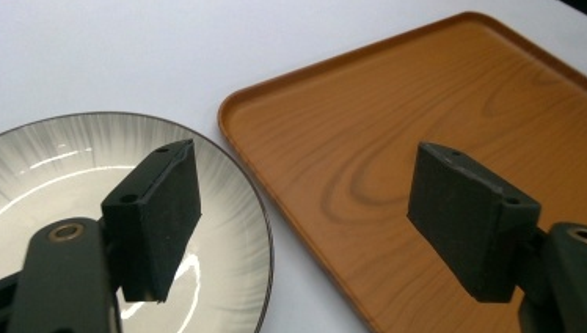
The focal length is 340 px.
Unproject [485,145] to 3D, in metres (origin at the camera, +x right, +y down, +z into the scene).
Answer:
(0.167, -0.018, 0.300)

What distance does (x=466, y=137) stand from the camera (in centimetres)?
30.1

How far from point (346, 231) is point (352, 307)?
48mm

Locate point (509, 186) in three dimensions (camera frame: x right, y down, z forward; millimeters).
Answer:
(51, 5, 82)

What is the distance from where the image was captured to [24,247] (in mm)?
175

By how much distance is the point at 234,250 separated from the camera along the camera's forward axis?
0.623 ft

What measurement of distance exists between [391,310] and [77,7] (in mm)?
365

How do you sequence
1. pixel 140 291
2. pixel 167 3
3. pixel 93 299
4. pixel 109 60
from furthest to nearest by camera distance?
pixel 167 3, pixel 109 60, pixel 140 291, pixel 93 299

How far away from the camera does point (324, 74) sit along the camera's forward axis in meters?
0.311

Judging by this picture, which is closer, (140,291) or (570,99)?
(140,291)

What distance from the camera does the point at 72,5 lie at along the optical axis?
0.310 m

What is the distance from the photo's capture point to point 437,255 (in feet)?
0.742

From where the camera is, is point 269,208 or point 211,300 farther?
point 269,208

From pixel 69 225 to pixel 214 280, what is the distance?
0.122 m

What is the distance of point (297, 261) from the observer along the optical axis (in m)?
0.207

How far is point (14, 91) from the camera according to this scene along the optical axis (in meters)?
0.241

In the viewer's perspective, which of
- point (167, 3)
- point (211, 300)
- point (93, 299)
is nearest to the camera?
point (93, 299)

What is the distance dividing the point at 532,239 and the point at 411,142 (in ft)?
0.701

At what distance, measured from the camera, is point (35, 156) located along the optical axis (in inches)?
7.63

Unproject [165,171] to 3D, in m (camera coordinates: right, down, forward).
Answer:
(-0.033, 0.001, 0.085)

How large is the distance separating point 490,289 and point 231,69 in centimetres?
26.6

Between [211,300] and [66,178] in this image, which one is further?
[66,178]

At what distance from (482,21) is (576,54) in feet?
0.419
